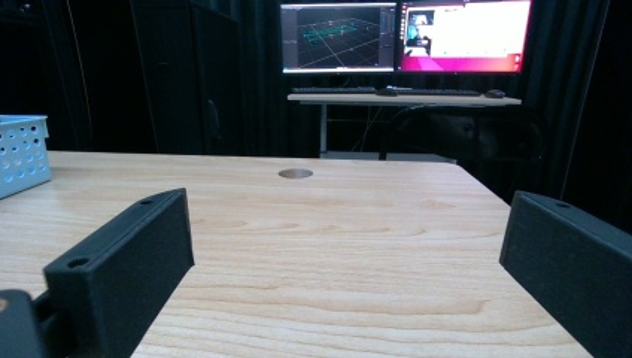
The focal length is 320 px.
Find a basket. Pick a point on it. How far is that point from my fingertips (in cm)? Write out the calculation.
Where the fingertips would meet: pixel (340, 203), depth ≈ 11.2 cm
Basket: pixel (23, 152), depth ≈ 37.7 cm
Ahead = object depth - fingertip depth = 37.7 - 11.2 = 26.5 cm
Right of the fingertips ≈ -35.1 cm
Down from the fingertips ≈ -4.0 cm
Distance = √(ahead² + right² + down²) = √(26.5² + (-35.1)² + (-4.0)²) = 44.2 cm
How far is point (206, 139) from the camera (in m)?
1.59
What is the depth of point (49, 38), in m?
1.16
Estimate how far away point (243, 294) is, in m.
0.21
